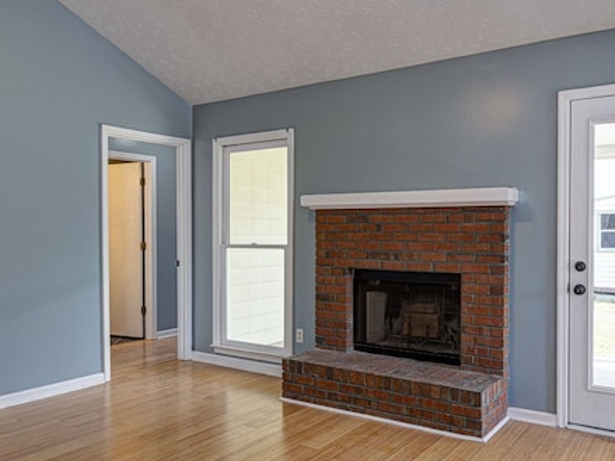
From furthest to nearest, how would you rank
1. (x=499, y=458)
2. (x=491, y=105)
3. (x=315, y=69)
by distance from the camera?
(x=315, y=69) > (x=491, y=105) > (x=499, y=458)

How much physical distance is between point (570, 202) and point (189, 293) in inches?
140

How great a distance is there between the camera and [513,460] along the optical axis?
9.78 feet

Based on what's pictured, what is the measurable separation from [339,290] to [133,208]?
3.22 m

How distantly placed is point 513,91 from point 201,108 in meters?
2.96

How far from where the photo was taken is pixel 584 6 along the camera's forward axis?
10.3 ft

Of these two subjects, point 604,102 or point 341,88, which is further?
point 341,88

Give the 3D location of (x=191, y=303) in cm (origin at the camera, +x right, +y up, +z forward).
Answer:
(-113, -71, 547)

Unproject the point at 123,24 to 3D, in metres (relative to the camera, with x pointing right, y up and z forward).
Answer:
(-1.42, 1.60, 4.41)

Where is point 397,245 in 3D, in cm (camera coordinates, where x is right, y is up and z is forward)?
(66, -11, 404)

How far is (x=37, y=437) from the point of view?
343 centimetres

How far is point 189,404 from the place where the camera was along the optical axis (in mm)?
4039

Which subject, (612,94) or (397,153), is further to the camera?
(397,153)

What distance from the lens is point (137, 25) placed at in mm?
4388

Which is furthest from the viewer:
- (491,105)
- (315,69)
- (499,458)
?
(315,69)

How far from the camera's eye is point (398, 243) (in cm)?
404

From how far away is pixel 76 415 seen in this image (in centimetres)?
384

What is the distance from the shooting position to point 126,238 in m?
6.61

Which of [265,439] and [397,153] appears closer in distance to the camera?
[265,439]

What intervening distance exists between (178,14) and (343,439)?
126 inches

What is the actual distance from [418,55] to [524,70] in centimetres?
74

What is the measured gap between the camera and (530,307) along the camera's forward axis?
11.8ft

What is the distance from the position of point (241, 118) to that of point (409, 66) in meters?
1.70
